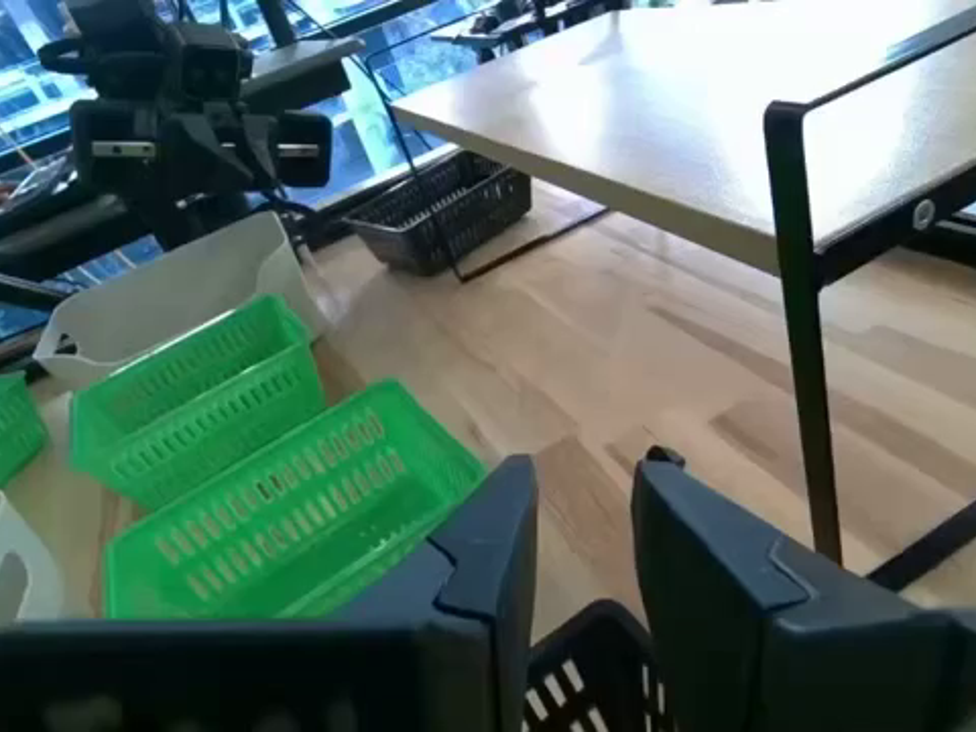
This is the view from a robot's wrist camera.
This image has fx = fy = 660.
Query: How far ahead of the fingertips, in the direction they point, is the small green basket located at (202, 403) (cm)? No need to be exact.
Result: 26 cm or so.
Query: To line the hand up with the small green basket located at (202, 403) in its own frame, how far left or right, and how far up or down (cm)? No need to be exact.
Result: It's 20 cm left and 10 cm down.
